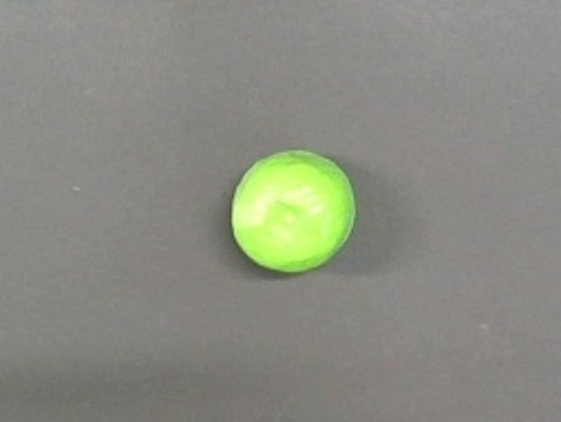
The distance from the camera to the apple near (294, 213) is 51.1 cm.
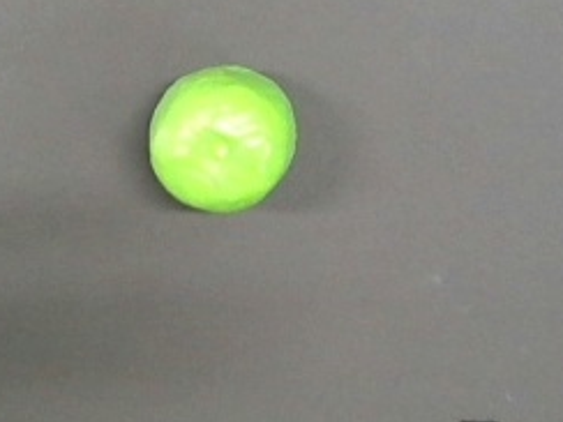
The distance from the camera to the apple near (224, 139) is 44.1 cm.
